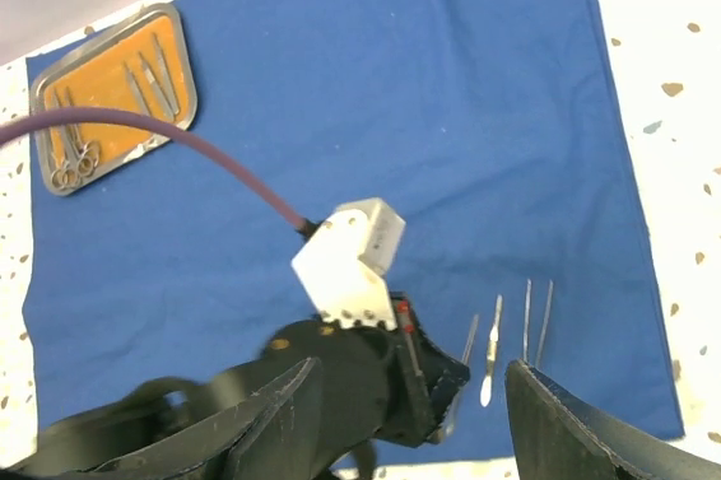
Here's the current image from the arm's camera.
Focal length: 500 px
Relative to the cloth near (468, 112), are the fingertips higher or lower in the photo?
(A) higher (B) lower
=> B
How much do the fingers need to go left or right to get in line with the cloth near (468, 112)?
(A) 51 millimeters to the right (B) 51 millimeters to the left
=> A
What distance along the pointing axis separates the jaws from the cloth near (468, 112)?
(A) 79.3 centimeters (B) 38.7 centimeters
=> B
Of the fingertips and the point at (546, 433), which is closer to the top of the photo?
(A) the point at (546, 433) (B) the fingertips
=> B
